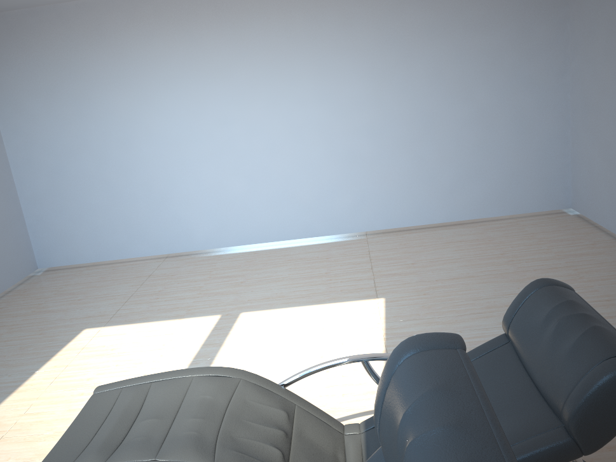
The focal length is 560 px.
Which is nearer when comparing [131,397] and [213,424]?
[213,424]

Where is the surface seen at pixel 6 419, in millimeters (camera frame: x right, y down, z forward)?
(-1936, 1210, 3617)

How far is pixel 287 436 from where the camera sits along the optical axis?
7.22ft

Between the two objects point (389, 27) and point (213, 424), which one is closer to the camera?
point (213, 424)

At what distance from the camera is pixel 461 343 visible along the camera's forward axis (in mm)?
1259

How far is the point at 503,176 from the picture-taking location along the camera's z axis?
6.26 m

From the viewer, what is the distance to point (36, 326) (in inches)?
201

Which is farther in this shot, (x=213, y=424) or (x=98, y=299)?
(x=98, y=299)

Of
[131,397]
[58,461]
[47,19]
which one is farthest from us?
[47,19]

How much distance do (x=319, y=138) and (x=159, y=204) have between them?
2.01 m

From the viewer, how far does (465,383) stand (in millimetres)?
1095

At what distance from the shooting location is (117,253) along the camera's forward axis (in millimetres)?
6743

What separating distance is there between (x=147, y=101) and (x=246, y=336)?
127 inches

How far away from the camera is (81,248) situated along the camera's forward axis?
675 centimetres

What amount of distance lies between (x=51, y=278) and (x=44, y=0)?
3014 millimetres

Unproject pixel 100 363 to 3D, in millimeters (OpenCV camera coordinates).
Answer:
(-1547, 992, 4211)

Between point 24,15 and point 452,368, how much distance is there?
6471mm

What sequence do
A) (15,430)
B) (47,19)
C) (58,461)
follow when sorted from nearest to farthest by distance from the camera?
(58,461), (15,430), (47,19)

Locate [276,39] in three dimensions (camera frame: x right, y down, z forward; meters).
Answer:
(-0.34, -2.03, 5.99)

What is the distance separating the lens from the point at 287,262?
234 inches

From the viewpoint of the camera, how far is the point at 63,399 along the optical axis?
12.4 feet

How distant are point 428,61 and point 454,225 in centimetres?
183

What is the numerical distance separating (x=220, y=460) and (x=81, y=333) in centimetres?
336
